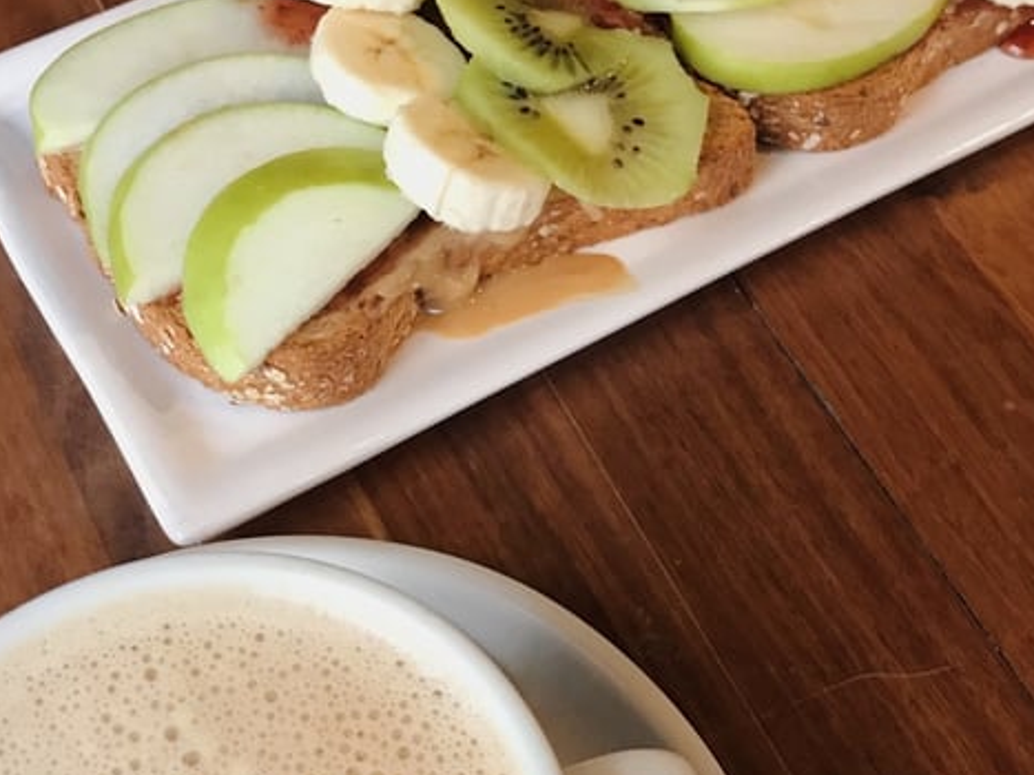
How long is the kiwi slice @ [601, 122]?
A: 0.084 metres
B: 0.046 metres
C: 0.025 metres
D: 0.014 metres
B
Please estimate how far the kiwi slice @ [601, 122] lies from the toast slice @ [432, 244].
A: 0.041 metres
B: 0.020 metres
A
